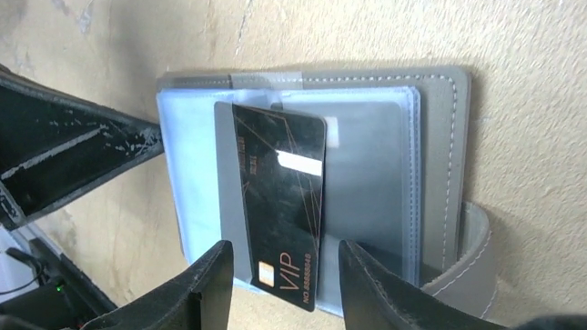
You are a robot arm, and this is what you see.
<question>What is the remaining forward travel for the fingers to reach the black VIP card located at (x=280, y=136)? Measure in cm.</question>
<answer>about 3.3cm</answer>
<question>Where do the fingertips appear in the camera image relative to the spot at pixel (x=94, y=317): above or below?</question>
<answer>above</answer>
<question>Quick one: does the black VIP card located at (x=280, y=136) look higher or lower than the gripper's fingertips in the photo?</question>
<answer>higher</answer>
